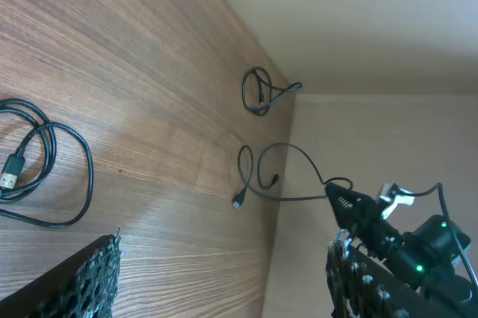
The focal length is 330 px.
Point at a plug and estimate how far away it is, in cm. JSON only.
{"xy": [13, 167], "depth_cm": 31.0}
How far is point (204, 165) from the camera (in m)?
0.64
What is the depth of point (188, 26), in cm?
56.6
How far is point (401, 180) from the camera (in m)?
0.86
